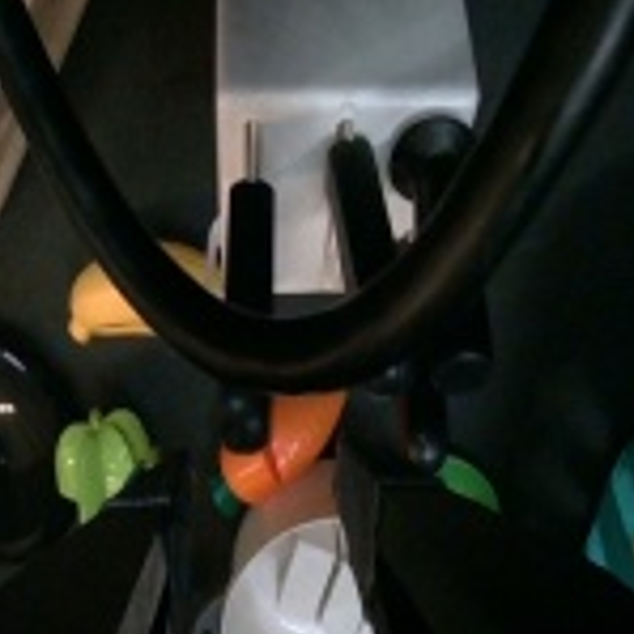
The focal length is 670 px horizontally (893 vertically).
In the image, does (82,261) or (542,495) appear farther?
(542,495)

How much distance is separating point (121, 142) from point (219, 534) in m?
0.180

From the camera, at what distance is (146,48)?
315 mm

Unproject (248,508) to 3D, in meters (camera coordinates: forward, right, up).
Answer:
(0.373, -0.039, -0.081)

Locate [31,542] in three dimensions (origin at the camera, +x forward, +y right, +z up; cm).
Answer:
(37.4, -16.9, -10.0)

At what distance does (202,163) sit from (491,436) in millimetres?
196

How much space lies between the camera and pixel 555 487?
15.76 inches

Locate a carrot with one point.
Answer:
(278, 427)

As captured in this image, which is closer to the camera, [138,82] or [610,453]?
[138,82]

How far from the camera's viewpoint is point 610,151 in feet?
1.135

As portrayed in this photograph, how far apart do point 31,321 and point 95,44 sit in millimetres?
116

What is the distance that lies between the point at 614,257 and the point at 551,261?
1.25 inches

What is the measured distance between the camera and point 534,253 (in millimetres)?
358

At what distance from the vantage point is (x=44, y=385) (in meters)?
0.349

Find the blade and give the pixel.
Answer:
[346,6]

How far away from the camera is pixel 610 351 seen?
14.84 inches

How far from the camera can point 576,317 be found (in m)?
0.370

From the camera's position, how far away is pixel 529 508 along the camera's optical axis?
404mm
